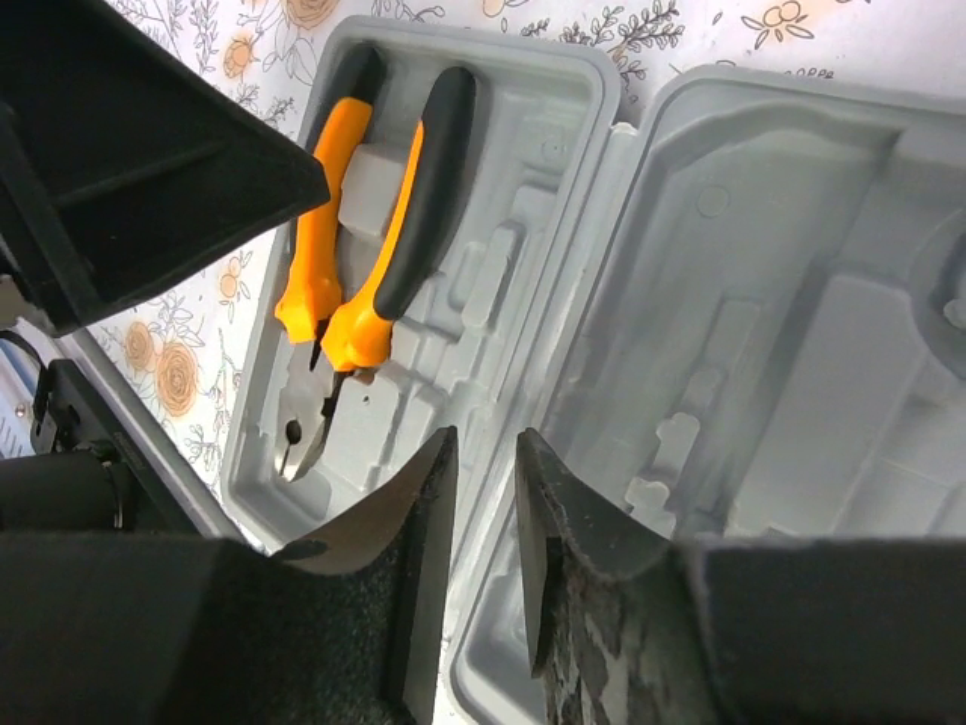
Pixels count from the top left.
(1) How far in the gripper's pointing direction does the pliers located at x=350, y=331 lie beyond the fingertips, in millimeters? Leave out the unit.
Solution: 60
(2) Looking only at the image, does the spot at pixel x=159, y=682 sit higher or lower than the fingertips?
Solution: lower
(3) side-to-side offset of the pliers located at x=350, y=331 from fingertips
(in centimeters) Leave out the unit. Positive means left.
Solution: 4.7
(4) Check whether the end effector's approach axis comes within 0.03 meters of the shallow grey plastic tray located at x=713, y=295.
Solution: no
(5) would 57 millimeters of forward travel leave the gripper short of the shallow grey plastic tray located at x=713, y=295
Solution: no
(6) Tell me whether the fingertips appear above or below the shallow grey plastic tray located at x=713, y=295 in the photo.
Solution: below
